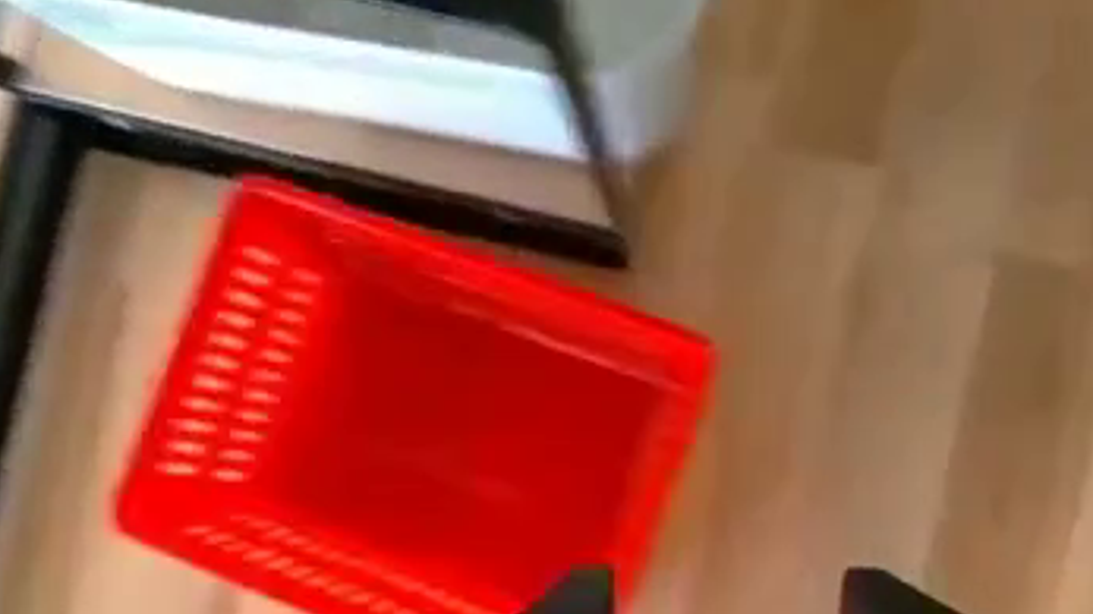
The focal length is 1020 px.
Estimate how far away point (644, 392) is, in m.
0.341
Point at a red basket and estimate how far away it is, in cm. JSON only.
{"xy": [417, 432], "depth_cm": 34.7}
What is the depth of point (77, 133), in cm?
35.6
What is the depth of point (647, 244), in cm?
34.6
